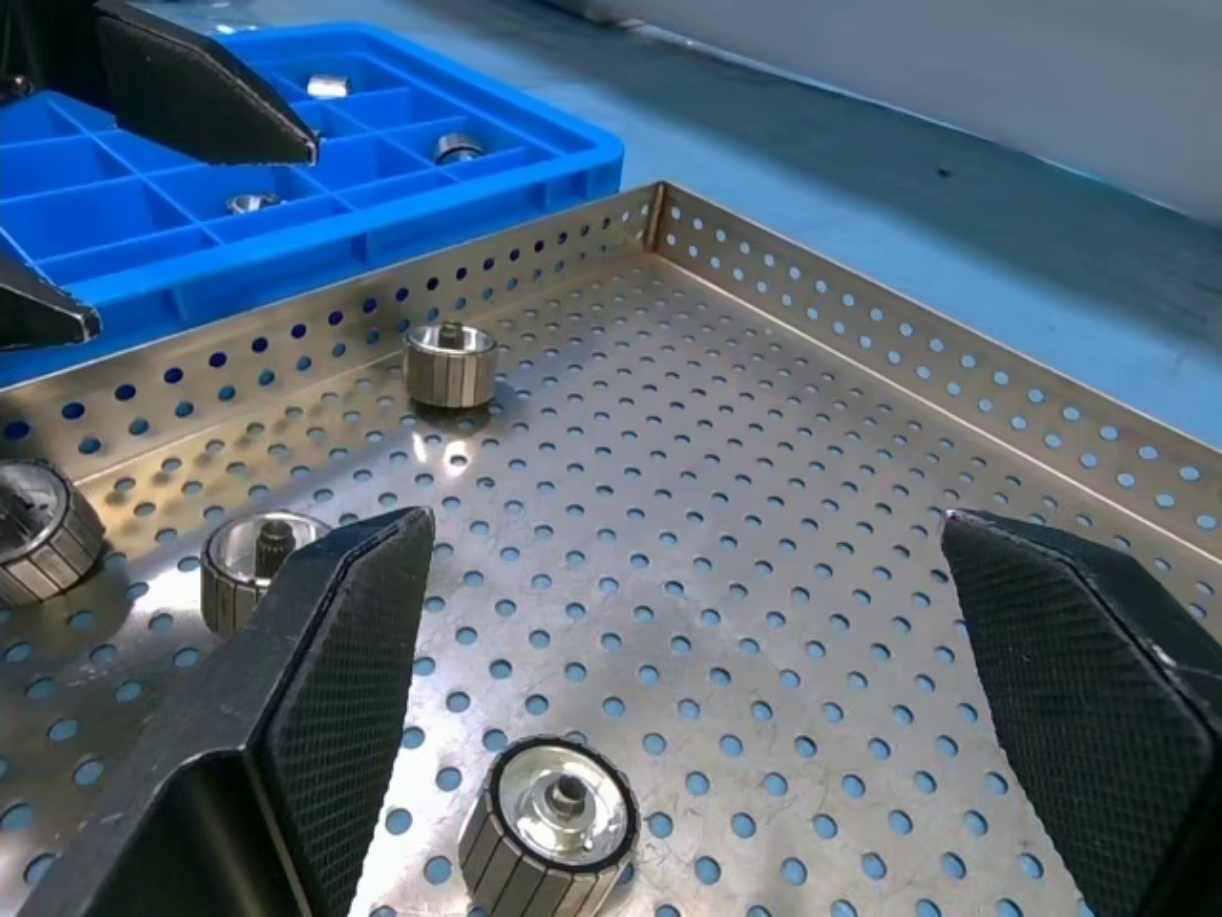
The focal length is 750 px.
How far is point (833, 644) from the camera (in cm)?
23.6
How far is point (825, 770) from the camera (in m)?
0.20
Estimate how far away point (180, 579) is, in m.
0.22
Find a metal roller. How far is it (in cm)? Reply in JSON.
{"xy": [554, 826], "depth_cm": 15.9}
